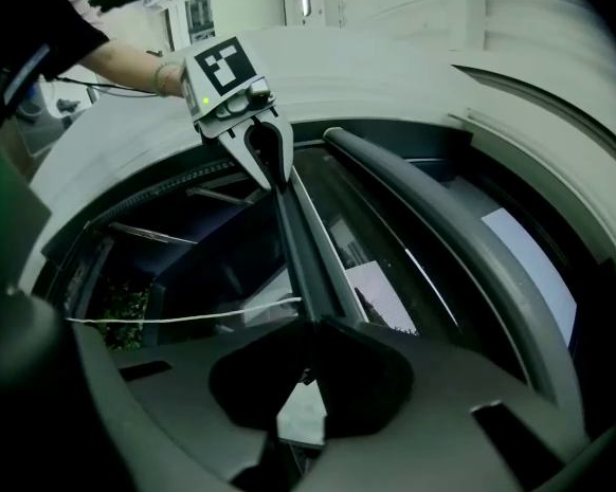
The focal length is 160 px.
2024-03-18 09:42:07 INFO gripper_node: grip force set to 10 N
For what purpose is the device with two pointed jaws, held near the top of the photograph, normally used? It is normally used for gripping and holding objects.
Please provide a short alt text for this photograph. Wrist-camera view of a hand-held gripper and dark rails
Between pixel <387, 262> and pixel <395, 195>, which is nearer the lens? pixel <387, 262>
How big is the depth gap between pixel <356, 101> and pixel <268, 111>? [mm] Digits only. 157
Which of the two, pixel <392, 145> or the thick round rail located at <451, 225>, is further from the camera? pixel <392, 145>
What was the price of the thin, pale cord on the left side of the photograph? The photograph cannot show its price.
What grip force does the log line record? The log line records a grip force of 10 N.
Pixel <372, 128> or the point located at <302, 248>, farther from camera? pixel <372, 128>
